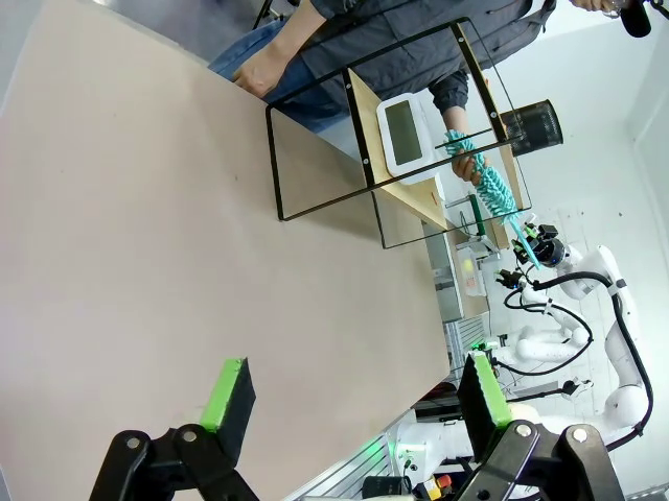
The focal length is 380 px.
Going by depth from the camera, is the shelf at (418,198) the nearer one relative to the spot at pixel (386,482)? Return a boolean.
True
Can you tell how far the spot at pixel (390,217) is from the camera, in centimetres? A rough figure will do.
About 100 cm.
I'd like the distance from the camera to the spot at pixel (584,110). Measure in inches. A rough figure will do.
About 99 in.
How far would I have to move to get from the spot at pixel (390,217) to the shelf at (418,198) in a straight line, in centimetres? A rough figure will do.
About 34 cm.
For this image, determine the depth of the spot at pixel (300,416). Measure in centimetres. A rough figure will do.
About 49 cm.
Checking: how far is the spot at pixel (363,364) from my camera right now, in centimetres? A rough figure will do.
About 67 cm.
